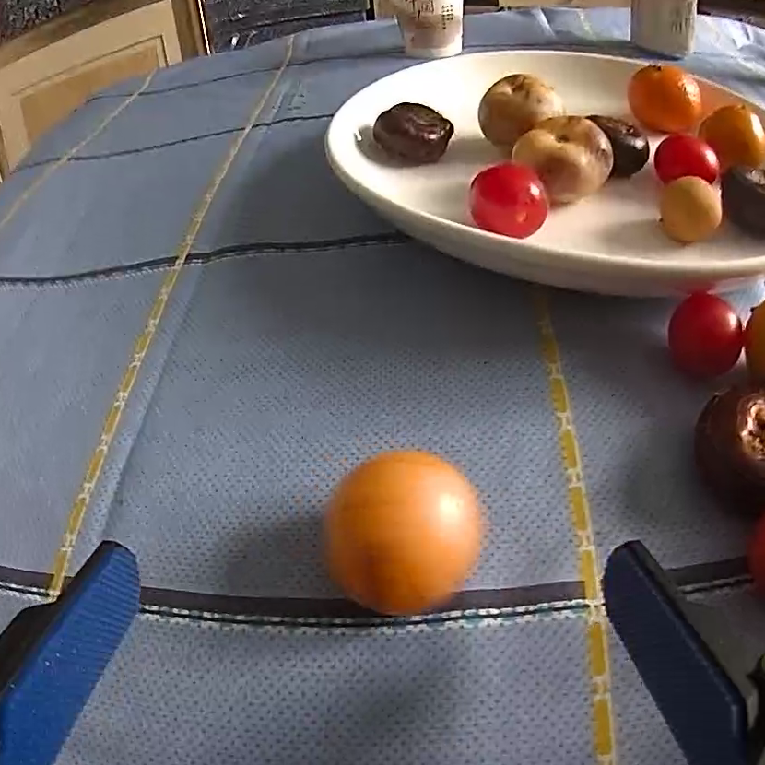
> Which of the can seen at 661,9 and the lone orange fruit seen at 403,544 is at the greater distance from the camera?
can
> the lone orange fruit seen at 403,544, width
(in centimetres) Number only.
3.8
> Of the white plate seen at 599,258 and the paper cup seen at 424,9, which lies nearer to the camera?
white plate
